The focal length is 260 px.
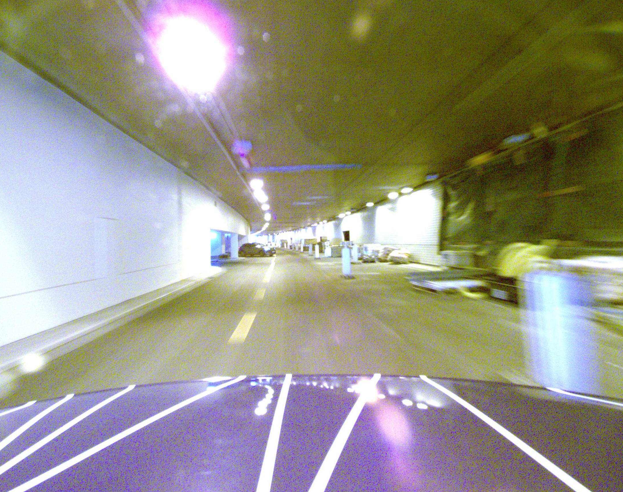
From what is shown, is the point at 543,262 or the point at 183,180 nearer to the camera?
the point at 543,262

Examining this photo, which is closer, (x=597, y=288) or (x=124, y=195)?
(x=597, y=288)

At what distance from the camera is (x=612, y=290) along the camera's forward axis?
569cm

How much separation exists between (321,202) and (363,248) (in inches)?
232

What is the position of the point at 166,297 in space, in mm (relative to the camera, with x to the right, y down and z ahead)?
(-4351, 1538, 7417)

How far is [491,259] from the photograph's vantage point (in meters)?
10.1

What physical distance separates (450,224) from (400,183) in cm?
313

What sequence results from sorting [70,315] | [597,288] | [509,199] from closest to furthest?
[70,315] < [597,288] < [509,199]

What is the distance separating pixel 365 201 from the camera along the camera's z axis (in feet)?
65.2

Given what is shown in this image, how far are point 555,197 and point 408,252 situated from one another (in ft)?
28.9

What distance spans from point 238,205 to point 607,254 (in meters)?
17.7

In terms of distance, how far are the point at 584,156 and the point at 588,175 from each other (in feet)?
1.60

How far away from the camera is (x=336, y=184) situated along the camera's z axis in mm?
13361

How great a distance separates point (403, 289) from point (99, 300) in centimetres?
823

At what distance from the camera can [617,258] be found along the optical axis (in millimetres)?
6585

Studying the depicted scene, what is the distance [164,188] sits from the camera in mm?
8525

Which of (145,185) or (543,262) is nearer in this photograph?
(145,185)

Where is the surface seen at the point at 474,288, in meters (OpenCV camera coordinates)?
(4.27, 1.14, 7.39)

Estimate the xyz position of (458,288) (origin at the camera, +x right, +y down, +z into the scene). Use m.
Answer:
(3.83, 1.13, 7.28)

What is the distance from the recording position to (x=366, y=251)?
2040 cm

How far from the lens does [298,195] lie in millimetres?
15791

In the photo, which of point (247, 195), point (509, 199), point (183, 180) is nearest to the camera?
point (509, 199)

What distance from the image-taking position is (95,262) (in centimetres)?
532
